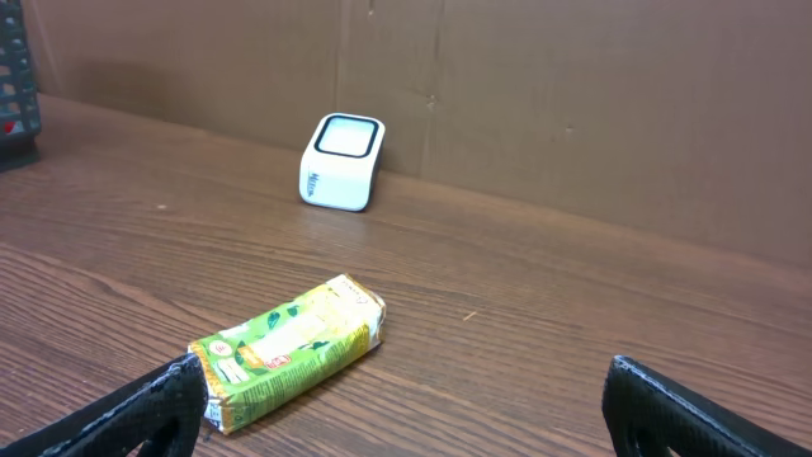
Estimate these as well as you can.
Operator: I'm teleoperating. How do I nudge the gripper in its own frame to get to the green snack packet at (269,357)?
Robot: 87 millimeters left, 117 millimeters down, 135 millimeters forward.
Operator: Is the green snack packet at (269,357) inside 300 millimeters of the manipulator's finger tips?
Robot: Yes.
